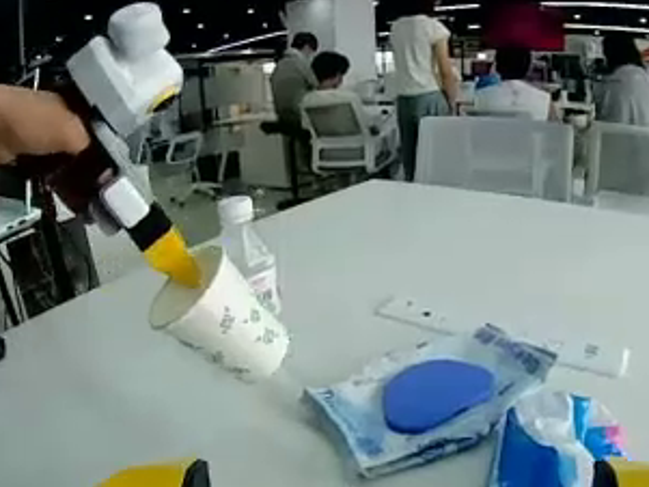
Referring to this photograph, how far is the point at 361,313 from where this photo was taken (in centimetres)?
56.6

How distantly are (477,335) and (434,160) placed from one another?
3.007 ft

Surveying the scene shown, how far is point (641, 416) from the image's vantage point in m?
0.314

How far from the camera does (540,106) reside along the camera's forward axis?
217.2 centimetres

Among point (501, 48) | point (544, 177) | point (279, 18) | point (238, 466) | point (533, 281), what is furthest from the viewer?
point (279, 18)

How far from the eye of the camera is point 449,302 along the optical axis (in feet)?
1.863

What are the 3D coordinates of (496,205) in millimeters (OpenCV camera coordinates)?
(379, -86, 958)

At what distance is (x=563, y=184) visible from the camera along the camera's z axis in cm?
110.9

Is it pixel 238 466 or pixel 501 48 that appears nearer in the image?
pixel 238 466

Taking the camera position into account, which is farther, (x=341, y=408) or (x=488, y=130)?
(x=488, y=130)

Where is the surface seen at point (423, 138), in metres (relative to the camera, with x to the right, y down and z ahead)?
(0.287, -0.311, 1.303)

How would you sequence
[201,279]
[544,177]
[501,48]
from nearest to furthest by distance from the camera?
[201,279], [544,177], [501,48]

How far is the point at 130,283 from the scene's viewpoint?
743mm

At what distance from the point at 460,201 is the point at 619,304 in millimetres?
542

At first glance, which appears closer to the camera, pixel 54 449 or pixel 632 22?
pixel 54 449

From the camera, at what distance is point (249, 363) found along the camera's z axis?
30.6cm

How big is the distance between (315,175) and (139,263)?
1.756 metres

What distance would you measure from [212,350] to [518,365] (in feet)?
0.929

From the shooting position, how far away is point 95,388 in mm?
457

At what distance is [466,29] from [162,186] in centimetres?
410.7

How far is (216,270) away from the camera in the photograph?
0.957ft

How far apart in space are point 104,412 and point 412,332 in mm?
356

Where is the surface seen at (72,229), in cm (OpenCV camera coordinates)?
(-126.2, -8.1, 202.9)
